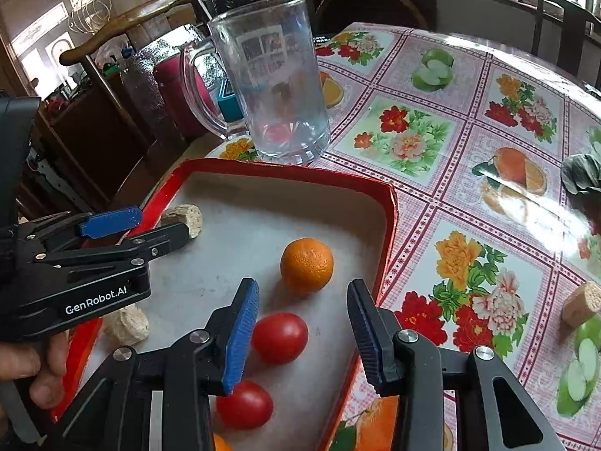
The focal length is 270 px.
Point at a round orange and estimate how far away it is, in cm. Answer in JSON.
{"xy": [307, 259], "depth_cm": 15.9}
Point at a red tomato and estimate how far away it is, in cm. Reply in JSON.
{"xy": [280, 336], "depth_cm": 13.6}
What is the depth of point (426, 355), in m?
0.07
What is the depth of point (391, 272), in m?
0.18
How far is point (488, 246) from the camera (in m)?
0.17
